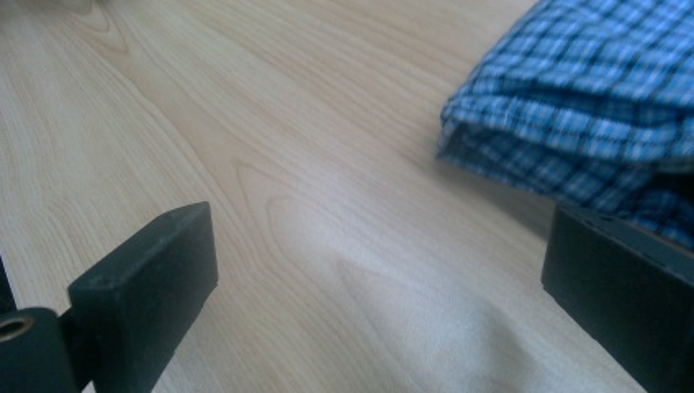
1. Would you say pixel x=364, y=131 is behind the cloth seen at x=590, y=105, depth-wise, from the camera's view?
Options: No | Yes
Yes
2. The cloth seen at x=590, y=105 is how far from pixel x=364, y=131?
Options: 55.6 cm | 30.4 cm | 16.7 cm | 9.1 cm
9.1 cm
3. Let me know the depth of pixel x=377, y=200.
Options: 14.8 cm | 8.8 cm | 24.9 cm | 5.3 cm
14.8 cm
